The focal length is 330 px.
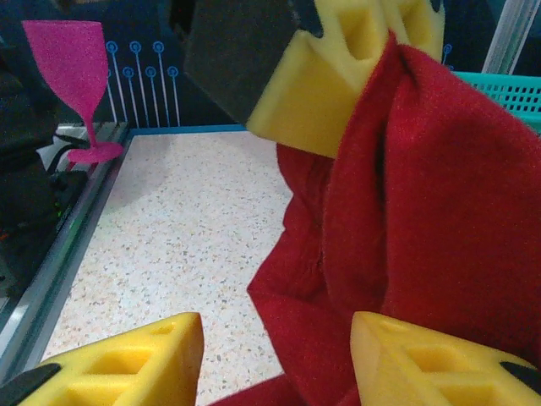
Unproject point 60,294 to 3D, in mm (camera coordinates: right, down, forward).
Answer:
(-162, 68, 251)

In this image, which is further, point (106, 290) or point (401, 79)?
point (106, 290)

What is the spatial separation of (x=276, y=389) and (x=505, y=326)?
5.64 inches

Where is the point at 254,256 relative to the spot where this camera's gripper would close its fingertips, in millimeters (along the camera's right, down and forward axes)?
(-16, 10, 201)

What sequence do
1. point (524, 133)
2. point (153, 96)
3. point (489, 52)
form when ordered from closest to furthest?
point (524, 133)
point (153, 96)
point (489, 52)

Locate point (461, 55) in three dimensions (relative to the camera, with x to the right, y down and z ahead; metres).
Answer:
(0.379, -0.301, 0.652)

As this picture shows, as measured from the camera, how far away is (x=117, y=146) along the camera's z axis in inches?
19.01

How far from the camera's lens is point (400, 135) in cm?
6.7

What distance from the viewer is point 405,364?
6.2 cm

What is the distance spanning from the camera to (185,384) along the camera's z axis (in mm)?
78

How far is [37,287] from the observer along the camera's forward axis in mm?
253

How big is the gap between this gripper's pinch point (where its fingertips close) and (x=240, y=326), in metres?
0.15

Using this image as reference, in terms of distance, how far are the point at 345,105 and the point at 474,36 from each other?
74.5cm

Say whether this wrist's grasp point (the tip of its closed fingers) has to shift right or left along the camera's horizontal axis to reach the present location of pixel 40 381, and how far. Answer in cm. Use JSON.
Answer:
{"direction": "left", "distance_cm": 4.3}

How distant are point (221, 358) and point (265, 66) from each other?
0.623 feet

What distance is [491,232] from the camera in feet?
0.22

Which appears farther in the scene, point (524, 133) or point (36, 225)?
point (36, 225)

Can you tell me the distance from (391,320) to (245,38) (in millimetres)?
76

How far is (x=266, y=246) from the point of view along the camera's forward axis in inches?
12.09

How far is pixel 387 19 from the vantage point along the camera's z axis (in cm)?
7.4

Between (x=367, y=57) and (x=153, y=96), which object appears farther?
(x=153, y=96)

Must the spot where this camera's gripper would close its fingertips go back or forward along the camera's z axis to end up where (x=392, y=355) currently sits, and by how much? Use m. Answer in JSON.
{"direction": "back", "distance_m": 0.028}

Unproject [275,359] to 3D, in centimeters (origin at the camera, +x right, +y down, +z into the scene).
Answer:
(0.3, 9.7, 20.9)

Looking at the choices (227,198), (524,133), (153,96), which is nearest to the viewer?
(524,133)

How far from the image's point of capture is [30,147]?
271 millimetres

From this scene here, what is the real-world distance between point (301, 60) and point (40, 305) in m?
0.27
